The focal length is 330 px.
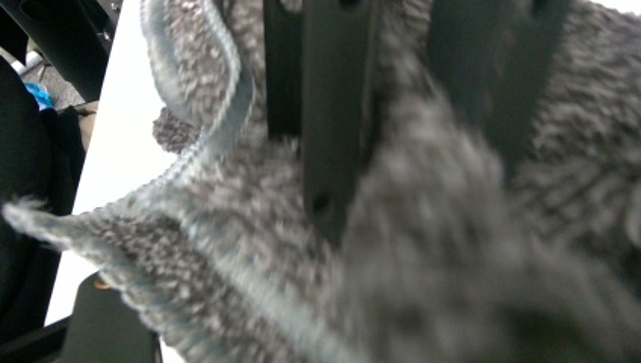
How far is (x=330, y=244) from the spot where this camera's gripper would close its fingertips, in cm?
6.2

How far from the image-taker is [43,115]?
262 millimetres

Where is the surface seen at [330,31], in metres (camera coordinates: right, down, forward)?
(0.001, -0.015, 0.033)

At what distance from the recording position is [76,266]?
0.378 ft

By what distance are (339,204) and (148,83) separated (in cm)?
13.6

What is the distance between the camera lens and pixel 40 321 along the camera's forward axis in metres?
0.177

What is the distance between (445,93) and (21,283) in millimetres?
225

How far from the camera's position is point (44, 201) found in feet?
0.640

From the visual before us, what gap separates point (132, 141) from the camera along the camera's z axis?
0.135m

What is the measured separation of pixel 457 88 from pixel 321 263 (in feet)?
0.106

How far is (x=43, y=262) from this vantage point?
182 millimetres

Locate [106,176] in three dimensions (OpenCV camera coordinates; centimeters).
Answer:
(-8.4, -0.2, 12.9)

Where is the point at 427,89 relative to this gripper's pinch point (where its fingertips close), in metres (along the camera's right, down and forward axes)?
(0.006, -0.019, -0.066)

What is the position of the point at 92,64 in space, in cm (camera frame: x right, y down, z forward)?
(-27.6, -14.2, 39.6)

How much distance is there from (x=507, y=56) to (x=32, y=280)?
9.24 inches

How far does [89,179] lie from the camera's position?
129 millimetres

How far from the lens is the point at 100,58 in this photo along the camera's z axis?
0.399m

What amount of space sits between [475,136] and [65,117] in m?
0.327

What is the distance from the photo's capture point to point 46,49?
366mm
